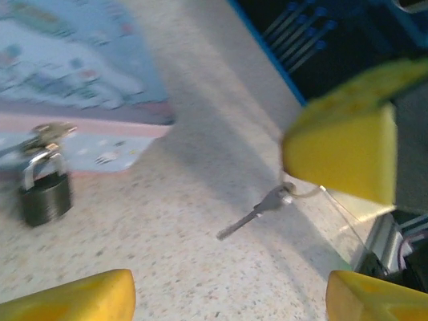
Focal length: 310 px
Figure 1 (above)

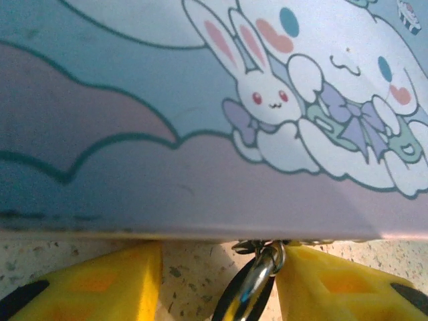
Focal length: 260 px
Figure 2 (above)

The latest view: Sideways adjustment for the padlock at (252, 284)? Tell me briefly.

Should be 11 millimetres to the right.

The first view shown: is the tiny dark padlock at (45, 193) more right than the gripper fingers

Nope

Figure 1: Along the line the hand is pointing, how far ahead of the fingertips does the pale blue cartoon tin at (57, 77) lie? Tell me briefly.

About 120 millimetres along the axis.

